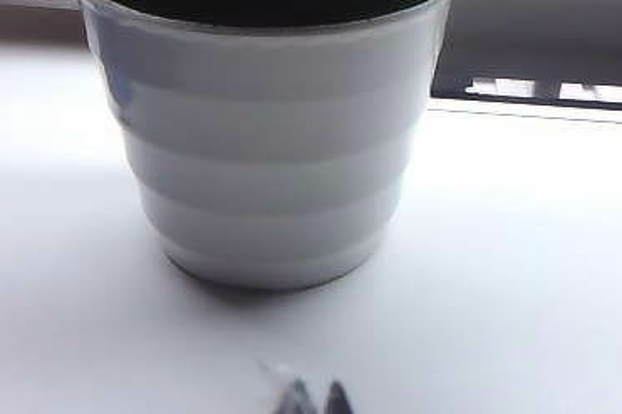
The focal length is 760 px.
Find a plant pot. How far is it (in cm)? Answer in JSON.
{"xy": [267, 134], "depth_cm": 28.3}
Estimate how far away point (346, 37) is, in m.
0.267
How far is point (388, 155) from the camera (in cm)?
31.8
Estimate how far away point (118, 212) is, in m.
0.382
